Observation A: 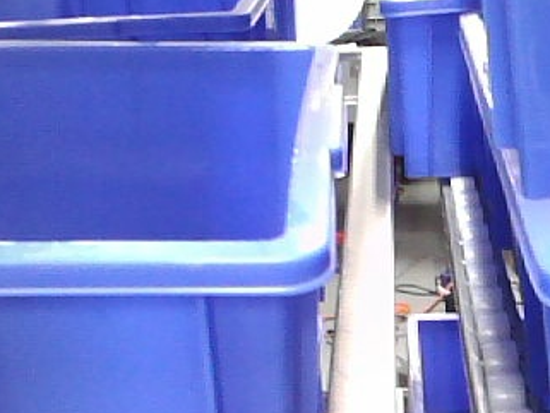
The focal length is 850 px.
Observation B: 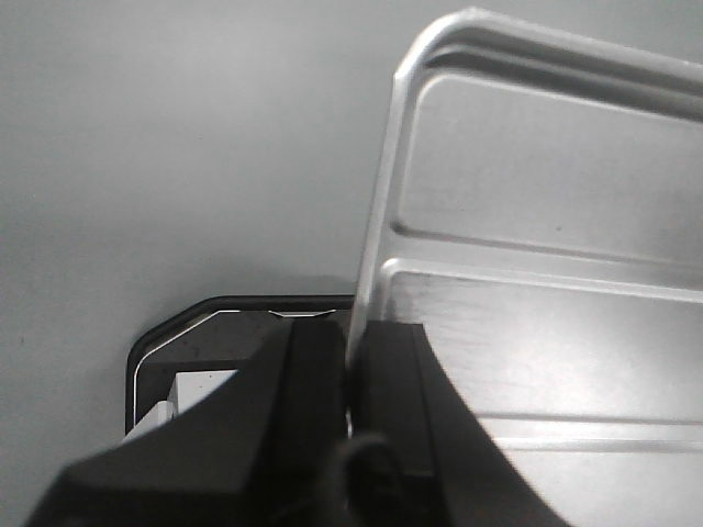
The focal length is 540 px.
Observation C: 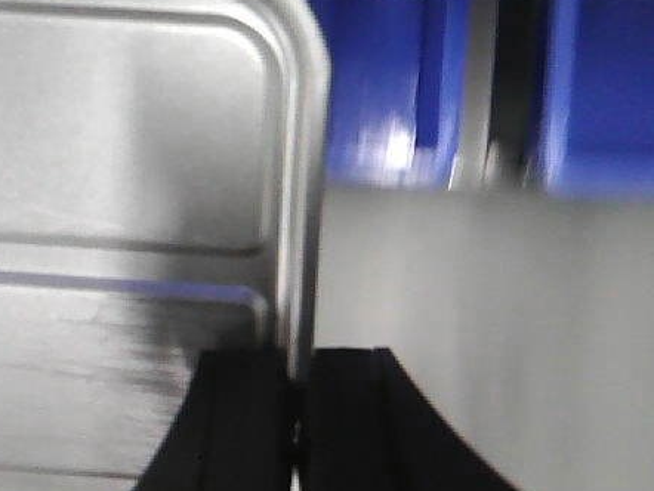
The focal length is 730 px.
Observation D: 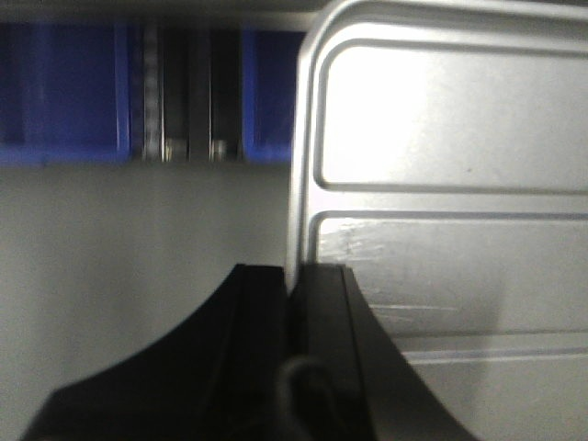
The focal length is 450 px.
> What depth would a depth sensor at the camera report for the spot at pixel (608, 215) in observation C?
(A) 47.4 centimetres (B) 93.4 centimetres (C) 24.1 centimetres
B
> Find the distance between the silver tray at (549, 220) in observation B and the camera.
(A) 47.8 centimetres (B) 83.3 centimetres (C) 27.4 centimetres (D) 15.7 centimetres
D
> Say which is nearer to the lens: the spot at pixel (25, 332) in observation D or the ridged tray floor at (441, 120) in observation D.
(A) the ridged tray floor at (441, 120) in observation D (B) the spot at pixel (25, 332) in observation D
A
